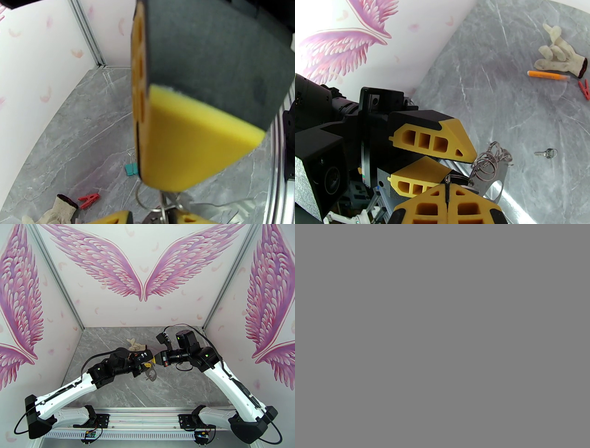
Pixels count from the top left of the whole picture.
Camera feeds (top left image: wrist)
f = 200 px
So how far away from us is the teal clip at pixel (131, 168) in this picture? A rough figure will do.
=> Somewhere near 43 centimetres.
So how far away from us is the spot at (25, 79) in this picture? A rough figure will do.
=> Somewhere near 55 centimetres.
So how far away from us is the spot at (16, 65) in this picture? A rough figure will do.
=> Somewhere near 51 centimetres.
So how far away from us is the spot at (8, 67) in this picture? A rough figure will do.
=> Somewhere near 48 centimetres.
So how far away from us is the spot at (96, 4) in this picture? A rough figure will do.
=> Somewhere near 65 centimetres.
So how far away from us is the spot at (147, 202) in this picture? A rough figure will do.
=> Somewhere near 38 centimetres.
